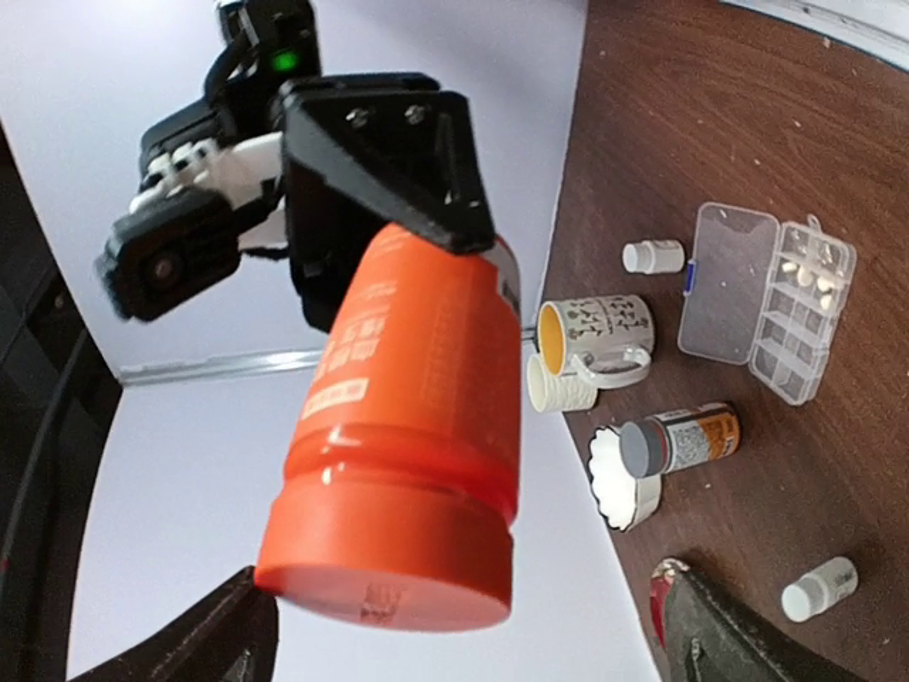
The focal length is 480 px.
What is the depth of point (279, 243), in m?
0.196
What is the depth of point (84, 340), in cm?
215.5
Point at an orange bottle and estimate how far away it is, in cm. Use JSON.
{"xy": [395, 505], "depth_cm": 7.8}
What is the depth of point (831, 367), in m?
0.280
